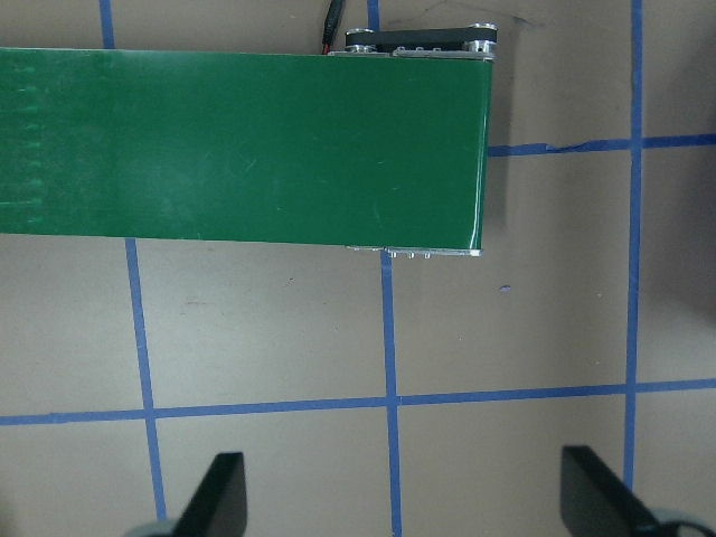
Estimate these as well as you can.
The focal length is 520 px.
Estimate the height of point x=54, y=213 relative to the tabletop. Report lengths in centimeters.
It's 7.1 centimeters up.
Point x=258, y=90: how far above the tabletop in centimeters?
Its height is 7.0 centimeters.
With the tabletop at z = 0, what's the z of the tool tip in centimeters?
The drop is 34.9 centimeters.
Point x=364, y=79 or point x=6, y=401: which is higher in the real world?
It's point x=364, y=79.
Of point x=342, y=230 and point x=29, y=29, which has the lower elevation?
It's point x=29, y=29.
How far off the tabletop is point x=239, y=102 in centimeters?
Its height is 7.0 centimeters.
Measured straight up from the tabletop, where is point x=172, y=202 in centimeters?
Its height is 7.2 centimeters.
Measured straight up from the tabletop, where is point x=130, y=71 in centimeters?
It's 6.8 centimeters up.
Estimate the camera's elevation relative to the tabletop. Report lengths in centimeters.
The camera is at 49.8 centimeters.
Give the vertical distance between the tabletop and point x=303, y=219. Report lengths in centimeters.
Its height is 7.3 centimeters.
